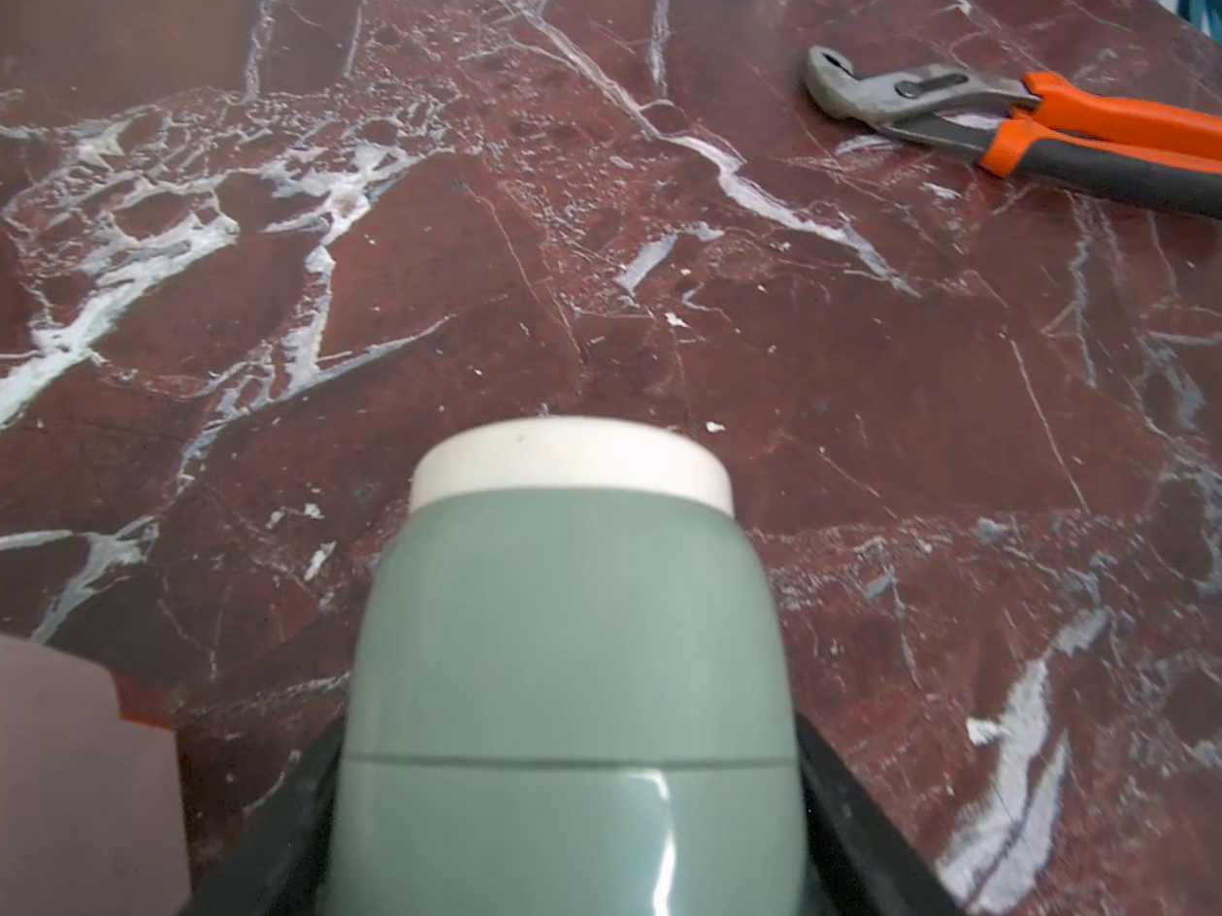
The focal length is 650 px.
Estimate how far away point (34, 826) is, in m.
0.10
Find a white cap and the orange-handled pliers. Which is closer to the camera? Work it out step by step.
White cap: at (531, 452), depth ≈ 7.9 cm
Orange-handled pliers: at (1145, 152), depth ≈ 26.2 cm
Comparison: 7.9 < 26.2
Closer to the camera: white cap
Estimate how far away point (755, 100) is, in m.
0.30
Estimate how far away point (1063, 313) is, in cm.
24.4
